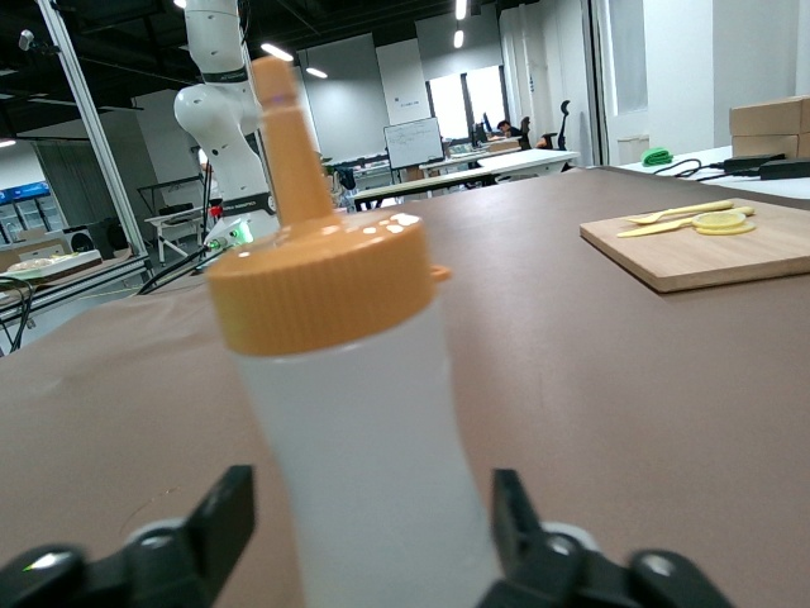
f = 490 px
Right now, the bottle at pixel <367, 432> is 8 centimeters from the gripper tips.
